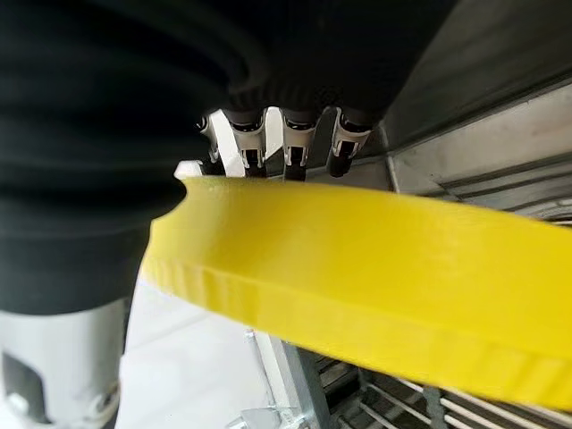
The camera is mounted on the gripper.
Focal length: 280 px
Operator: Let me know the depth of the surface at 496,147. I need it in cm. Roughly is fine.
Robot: roughly 30cm
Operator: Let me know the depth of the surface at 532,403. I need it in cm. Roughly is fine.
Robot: roughly 7cm
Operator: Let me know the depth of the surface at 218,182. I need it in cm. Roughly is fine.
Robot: roughly 9cm
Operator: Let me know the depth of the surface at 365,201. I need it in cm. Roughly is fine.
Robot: roughly 8cm
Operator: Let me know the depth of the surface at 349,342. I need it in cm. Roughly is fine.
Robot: roughly 8cm
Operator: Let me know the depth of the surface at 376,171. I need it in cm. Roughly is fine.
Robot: roughly 41cm
